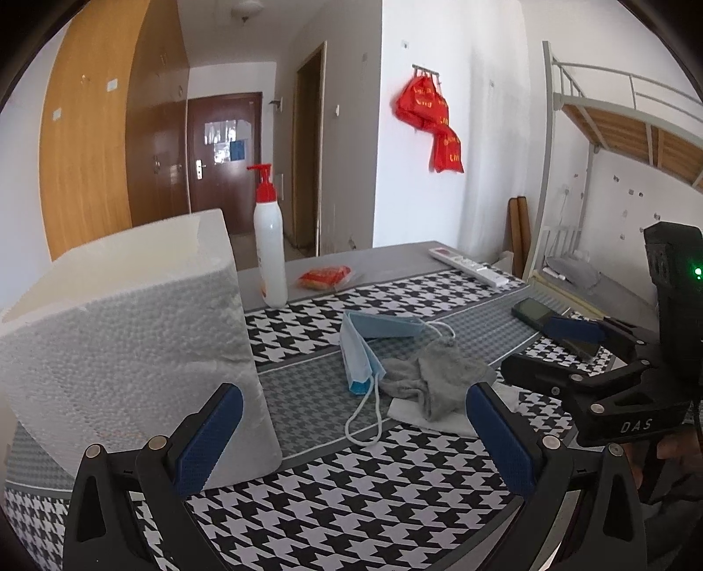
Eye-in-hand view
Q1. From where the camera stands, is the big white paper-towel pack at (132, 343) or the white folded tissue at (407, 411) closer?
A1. Closer: the big white paper-towel pack

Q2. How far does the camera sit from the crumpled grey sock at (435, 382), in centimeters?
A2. Approximately 22.8cm.

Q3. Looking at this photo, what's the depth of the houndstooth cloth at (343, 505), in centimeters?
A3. 15.1cm, roughly.

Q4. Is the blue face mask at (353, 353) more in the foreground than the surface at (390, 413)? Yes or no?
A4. No

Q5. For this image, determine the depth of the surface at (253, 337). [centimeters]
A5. That's 31.5cm.

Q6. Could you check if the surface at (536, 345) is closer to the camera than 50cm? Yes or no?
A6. Yes

